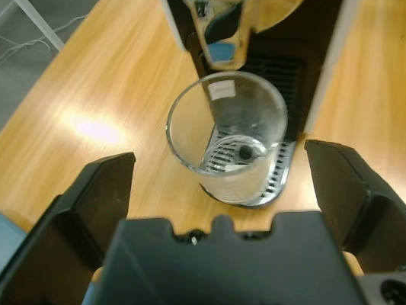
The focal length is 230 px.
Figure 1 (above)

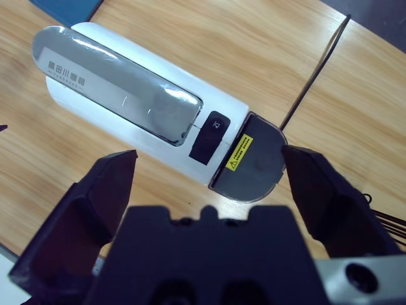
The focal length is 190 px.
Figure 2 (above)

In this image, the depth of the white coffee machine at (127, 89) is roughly 17.1 cm.
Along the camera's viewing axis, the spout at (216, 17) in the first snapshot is 9.3 cm out.
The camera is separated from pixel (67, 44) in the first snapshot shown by 41.6 cm.
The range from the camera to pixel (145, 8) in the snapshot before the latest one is 40.8 cm.
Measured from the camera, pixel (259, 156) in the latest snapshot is 22.3 cm away.
